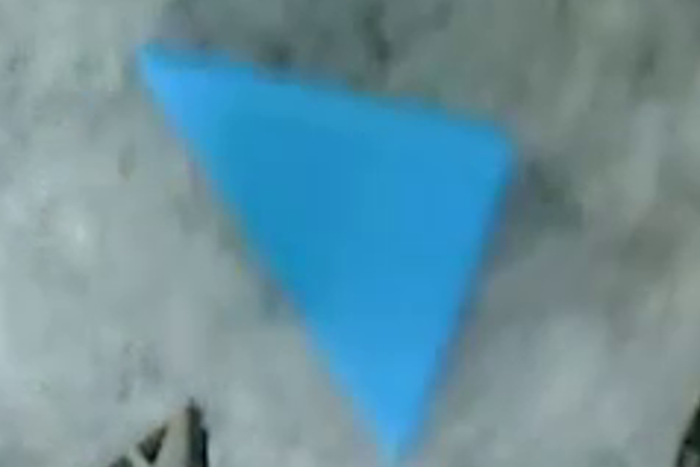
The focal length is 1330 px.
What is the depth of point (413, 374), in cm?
13.6
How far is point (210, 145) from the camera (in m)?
0.126
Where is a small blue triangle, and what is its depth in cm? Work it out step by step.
Pixel: (363, 198)
Endpoints: (262, 259), (474, 122)
Size in pixels = √((474 - 262)² + (259 - 122)²) = 252 px
True size ≈ 2.5 cm
Distance = focal length · true size / size in pixels = 1330 · 2.5 / 252 = 13.2 cm
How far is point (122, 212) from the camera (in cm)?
13.1
